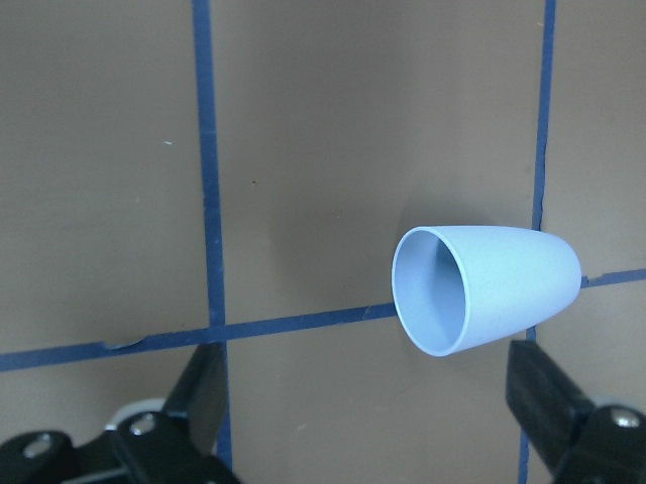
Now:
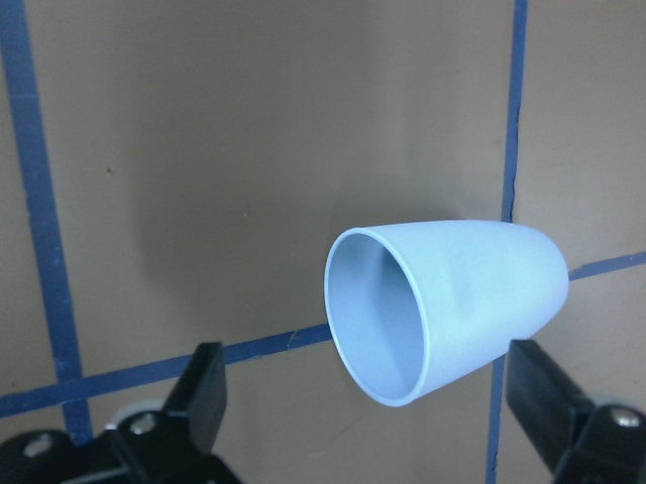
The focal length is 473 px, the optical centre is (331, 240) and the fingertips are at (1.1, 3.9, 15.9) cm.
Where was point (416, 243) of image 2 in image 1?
[464, 240]
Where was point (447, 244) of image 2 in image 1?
[488, 242]
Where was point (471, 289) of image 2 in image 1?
[504, 277]
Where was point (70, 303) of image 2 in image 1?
[222, 270]
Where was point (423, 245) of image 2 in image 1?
[469, 242]
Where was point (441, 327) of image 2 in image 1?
[478, 302]
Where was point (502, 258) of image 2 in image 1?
[529, 256]
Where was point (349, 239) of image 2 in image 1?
[414, 235]
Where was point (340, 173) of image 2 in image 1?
[408, 189]
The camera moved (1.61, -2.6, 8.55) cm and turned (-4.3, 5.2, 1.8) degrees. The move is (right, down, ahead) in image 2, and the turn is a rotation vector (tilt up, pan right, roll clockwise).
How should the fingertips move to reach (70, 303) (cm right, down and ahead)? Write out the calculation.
Same point in image 1: (222, 270)
Lens distortion: small
With the camera's turn undone = (222, 270) rotated by (4.3, -5.2, -1.8) degrees = (176, 239)
Parallax in x = 176 - 70 = 106 px
Pixels from centre = 176 - 331 = -155 px
Depth = (focal length × move right - pixels from centre × move ahead) / parallax = (473 × 1.61 - (-155) × 8.55) / 106 = (761.53 - (-1325.25)) / 106 = 2086.78 / 106 = 19.7 cm
Right of the camera = (x - centre x) × depth / focal length = (70 - 331) × 19.7 / 473 = -10.9 cm
Down from the camera = (y - centre y) × depth / focal length = (303 - 240) × 19.7 / 473 = 2.6 cm
From the fingertips = (right, down, depth) - fingertips = (-10.9, 2.6, 19.7) - (1.1, 3.9, 15.9) = (-12.0, -1.3, 3.8) cm
Between the fingers? no
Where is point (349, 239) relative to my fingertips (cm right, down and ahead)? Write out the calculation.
Same point in image 1: (414, 235)
Lens distortion: small
With the camera's turn undone = (414, 235) rotated by (4.3, -5.2, -1.8) degrees = (370, 198)
Parallax in y = 198 - 239 = -41 px
Pixels from centre = 198 - 240 = -42 px
Depth = (focal length × move down - pixels from centre × move ahead) / parallax = (473 × (-2.6) - (-42) × 8.55) / (-41) = (-1229.8 - (-359.1)) / (-41) = -870.7 / (-41) = 21.2 cm
Right of the camera = (x - centre x) × depth / focal length = (349 - 331) × 21.2 / 473 = 0.8 cm
Down from the camera = (y - centre y) × depth / focal length = (239 - 240) × 21.2 / 473 = 0.0 cm
From the fingertips = (right, down, depth) - fingertips = (0.8, 0.0, 21.2) - (1.1, 3.9, 15.9) = (-0.3, -3.9, 5.3) cm
Between the fingers? no
